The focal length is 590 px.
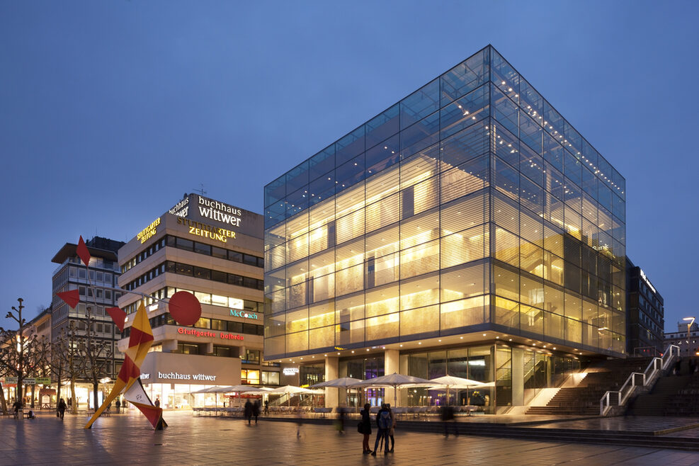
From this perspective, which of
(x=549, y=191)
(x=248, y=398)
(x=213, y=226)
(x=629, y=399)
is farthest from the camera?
(x=213, y=226)

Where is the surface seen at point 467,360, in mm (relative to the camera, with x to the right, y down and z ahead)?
(7926, 8571, 39719)

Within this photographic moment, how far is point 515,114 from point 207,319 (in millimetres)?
47360

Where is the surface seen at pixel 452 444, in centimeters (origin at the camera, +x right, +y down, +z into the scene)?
(388, 798, 2223)

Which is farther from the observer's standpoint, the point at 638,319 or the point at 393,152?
the point at 638,319

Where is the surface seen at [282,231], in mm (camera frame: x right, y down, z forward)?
(-6156, -97, 53906)

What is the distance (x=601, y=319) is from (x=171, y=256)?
48264 millimetres

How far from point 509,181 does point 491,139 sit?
321cm

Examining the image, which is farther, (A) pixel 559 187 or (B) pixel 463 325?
(A) pixel 559 187

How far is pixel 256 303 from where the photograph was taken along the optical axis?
78875 millimetres

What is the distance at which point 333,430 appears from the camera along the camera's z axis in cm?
3162

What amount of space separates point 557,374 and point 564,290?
6.72m

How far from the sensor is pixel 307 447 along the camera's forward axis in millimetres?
21375

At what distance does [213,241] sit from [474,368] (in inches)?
1782

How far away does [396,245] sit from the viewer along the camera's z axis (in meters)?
41.9

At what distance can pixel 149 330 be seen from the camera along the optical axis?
97.9ft

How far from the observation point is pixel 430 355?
4234 cm

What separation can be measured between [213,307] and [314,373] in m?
24.0

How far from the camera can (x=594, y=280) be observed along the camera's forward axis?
4669cm

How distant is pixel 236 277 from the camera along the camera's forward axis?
77062 mm

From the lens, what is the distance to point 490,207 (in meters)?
36.0

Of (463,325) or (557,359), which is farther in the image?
(557,359)

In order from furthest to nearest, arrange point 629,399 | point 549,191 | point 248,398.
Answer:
1. point 248,398
2. point 549,191
3. point 629,399
